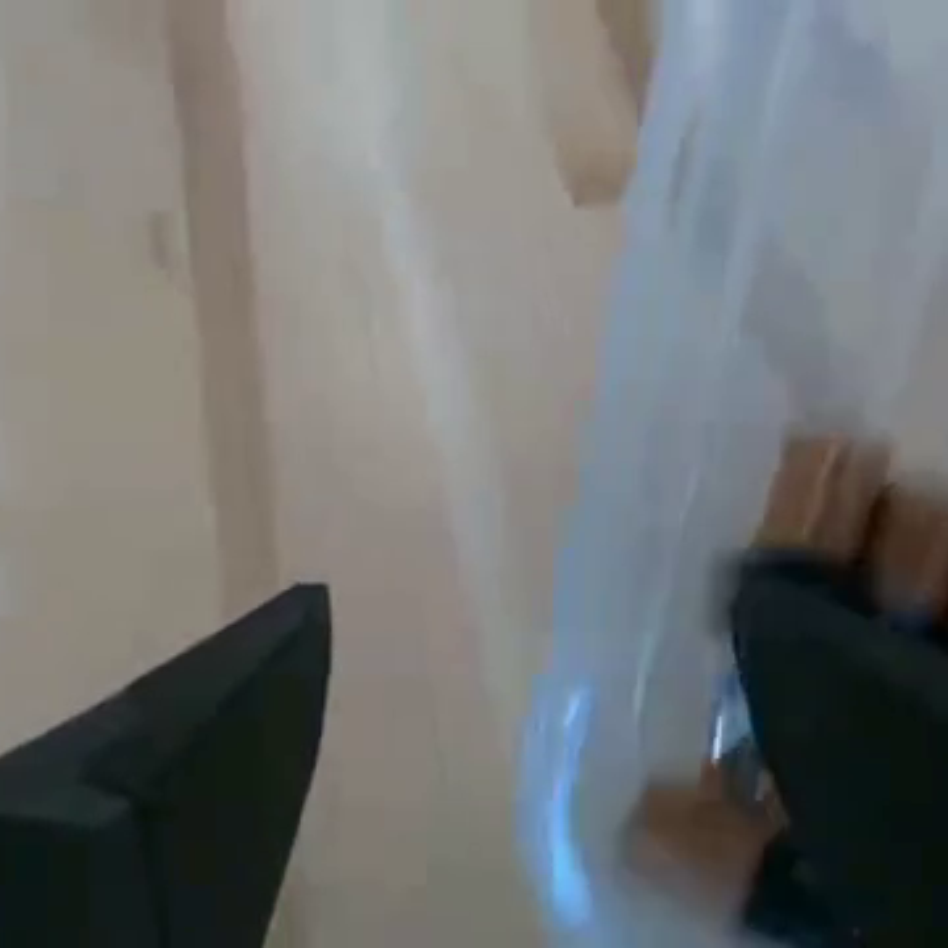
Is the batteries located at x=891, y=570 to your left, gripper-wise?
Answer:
no
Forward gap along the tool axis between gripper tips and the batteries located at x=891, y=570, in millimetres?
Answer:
12 mm
